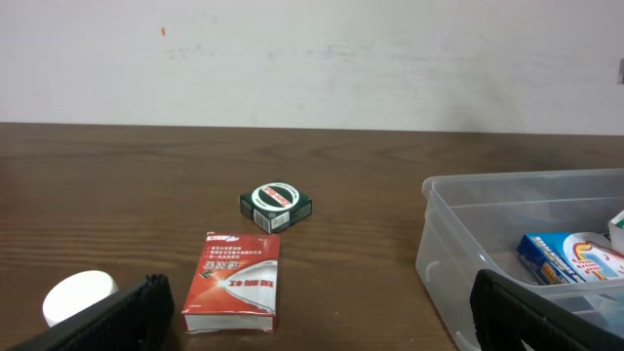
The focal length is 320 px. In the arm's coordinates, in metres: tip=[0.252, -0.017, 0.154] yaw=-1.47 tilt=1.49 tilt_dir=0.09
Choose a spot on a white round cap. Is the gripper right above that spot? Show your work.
White round cap: at (90, 286)
Spot straight below the gripper: below the image
Gap right in the image ≈ -0.114 m
Gap up in the image ≈ 0.047 m
Image right, in the arm's axes = (cos(yaw), sin(yaw)) = (cos(-1.47), sin(-1.47)) = (0.101, -0.995)
Image up, in the arm's axes = (-sin(yaw), cos(yaw)) = (0.995, 0.101)
Move = gap right × image right + gap up × image up = -0.114 × (0.101, -0.995) + 0.047 × (0.995, 0.101) = (0.035, 0.118) m
New position = tip + move = (0.252, -0.017) + (0.035, 0.118) = (0.287, 0.101) m
Length of the move = √(0.035² + 0.118²) = 0.123 m
Lined up (within 0.02 m)? 0.123 ≥ 0.02, so no
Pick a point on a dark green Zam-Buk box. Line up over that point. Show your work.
Dark green Zam-Buk box: at (274, 205)
Spot straight below the gripper: below the image
Gap right in the image ≈ -0.037 m
Gap up in the image ≈ 0.229 m
Image right, in the arm's axes = (cos(yaw), sin(yaw)) = (cos(-1.47), sin(-1.47)) = (0.101, -0.995)
Image up, in the arm's axes = (-sin(yaw), cos(yaw)) = (0.995, 0.101)
Move = gap right × image right + gap up × image up = -0.037 × (0.101, -0.995) + 0.229 × (0.995, 0.101) = (0.224, 0.060) m
New position = tip + move = (0.252, -0.017) + (0.224, 0.060) = (0.476, 0.043) m
Length of the move = √(0.224² + 0.060²) = 0.232 m
Lined up before the move (within 0.02 m)? 0.232 ≥ 0.02, so no
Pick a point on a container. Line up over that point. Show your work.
Container: at (488, 209)
Spot straight below the gripper: below the image
Gap right in the image ≈ 0.181 m
Gap up in the image ≈ 0.190 m
Image right, in the arm's axes = (cos(yaw), sin(yaw)) = (cos(-1.47), sin(-1.47)) = (0.101, -0.995)
Image up, in the arm's axes = (-sin(yaw), cos(yaw)) = (0.995, 0.101)
Move = gap right × image right + gap up × image up = 0.181 × (0.101, -0.995) + 0.190 × (0.995, 0.101) = (0.207, -0.161) m
New position = tip + move = (0.252, -0.017) + (0.207, -0.161) = (0.459, -0.178) m
Length of the move = √(0.207² + (-0.161)²) = 0.262 m
Lined up before the move (within 0.02 m)? 0.262 ≥ 0.02, so no
